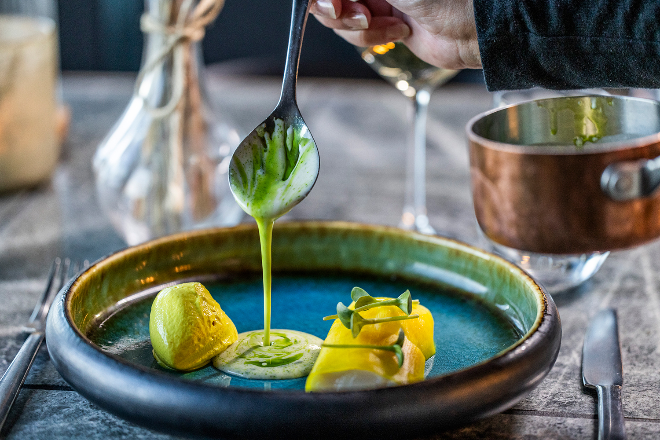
Roughly how far is the wine glass at <419, 94> from the green leaf garnish at <371, 304> in the actual scene?
approximately 23.8 cm
Depth of the point at <70, 154> minus depth of the wine glass stem at <417, 170>?
approximately 15.5 cm
In this picture, how far from the camera is the spoon bowl at <274, 165>?
approximately 49.6 cm
Please tell me whether the green leaf garnish at <371, 304> or the wine glass is farther from the camera.
the wine glass
Depth of the point at <178, 138> from the viewer?
approximately 62.3 cm
does the point at <351, 274> exceed 100 cm in distance from the camera
no
Looking at this photo, what's the depth of the point at <294, 256>?
approximately 54.8 cm
